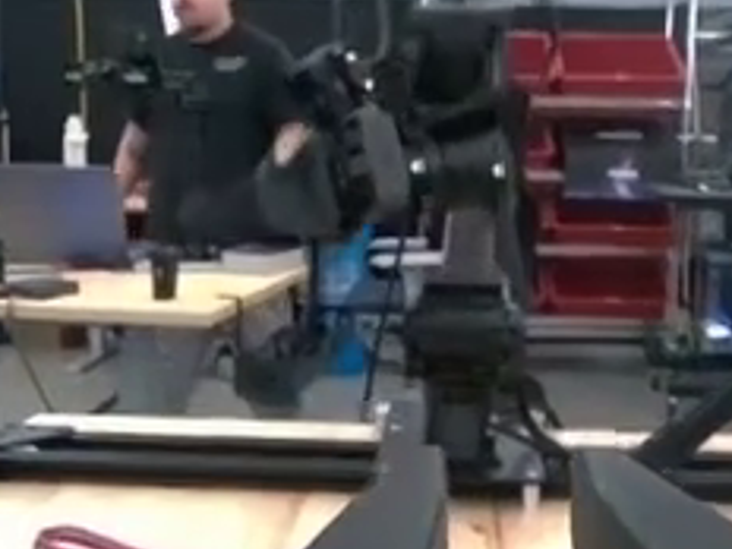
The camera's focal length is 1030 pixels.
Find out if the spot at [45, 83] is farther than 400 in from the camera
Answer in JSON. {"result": false}
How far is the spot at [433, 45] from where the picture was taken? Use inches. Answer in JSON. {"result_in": 24.6}
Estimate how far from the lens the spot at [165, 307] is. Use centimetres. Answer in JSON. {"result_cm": 189.4}
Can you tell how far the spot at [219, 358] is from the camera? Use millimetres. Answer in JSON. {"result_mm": 2063}
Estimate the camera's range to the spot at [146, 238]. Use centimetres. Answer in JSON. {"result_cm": 240.7}
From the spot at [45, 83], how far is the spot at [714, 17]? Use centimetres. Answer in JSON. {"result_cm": 301.6}
